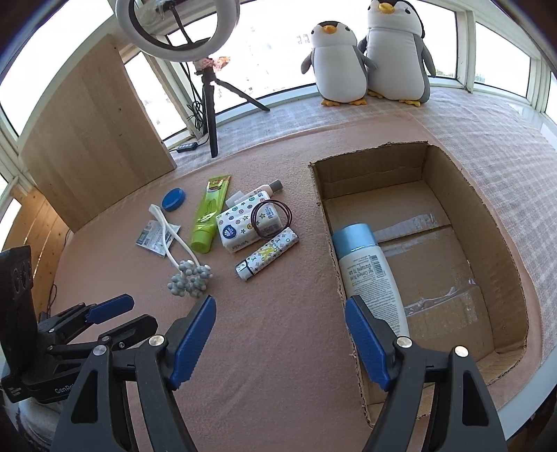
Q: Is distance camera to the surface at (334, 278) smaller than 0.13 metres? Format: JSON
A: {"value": false}
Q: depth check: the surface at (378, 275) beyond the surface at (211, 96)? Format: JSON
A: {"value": false}
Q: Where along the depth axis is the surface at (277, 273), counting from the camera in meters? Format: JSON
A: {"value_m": 0.242}
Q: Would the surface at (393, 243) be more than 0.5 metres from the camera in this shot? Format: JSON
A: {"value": false}
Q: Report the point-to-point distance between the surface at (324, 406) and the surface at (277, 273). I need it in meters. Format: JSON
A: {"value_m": 0.154}
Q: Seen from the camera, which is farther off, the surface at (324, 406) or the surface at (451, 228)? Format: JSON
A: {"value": "surface at (451, 228)"}
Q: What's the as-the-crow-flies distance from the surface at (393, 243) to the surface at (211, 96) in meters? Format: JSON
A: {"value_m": 0.423}
